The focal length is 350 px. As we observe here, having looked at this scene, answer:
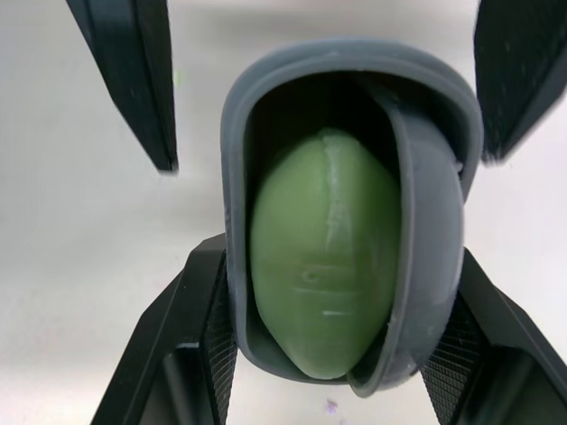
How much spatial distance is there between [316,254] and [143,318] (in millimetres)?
33

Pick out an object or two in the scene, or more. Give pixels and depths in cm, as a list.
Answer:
- soap [323, 254]: 5.4 cm

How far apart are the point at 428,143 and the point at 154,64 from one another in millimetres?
49

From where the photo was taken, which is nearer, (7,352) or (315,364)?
(315,364)

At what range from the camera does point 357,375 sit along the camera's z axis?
0.065m

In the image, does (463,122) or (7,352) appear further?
(7,352)

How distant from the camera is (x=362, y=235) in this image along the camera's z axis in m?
0.053

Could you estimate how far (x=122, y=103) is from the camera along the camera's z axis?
2.53 inches

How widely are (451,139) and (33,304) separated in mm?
153

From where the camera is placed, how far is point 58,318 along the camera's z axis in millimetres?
135

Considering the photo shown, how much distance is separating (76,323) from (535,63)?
0.161m

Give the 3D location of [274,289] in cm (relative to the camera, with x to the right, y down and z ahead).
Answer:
(-0.1, 1.3, 5.9)

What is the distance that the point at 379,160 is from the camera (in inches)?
2.26

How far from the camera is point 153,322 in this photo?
0.061 m

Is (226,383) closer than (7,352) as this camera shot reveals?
Yes

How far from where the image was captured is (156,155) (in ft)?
0.199

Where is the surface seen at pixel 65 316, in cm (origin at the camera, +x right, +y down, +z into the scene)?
(-8.4, 4.0, 13.5)

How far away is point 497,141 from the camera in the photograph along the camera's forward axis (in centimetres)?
6.7
